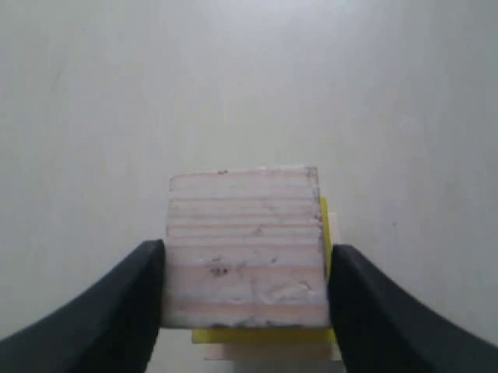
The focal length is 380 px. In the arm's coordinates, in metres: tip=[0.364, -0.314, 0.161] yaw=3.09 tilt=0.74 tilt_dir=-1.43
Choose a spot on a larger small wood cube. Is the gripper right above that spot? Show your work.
Larger small wood cube: pixel (245, 249)
Spot straight below the gripper: (252, 271)
Error right in the picture ≈ 0.000 m
Error up in the picture ≈ 0.005 m
Picture right, in the arm's axes = (cos(yaw), sin(yaw)) = (cos(3.09), sin(3.09)) = (-0.999, 0.052)
Picture up, in the arm's axes = (-sin(yaw), cos(yaw)) = (-0.052, -0.999)
Move = error right · picture right + error up · picture up = 0.000 · (-0.999, 0.052) + 0.005 · (-0.052, -0.999) = (0.000, -0.005) m
New position = tip + move = (0.364, -0.314) + (0.000, -0.005) = (0.364, -0.319) m
Length of the move = √(0.000² + (-0.005)²) = 0.005 m
Lined up (within 0.02 m)? 0.005 < 0.02, so yes
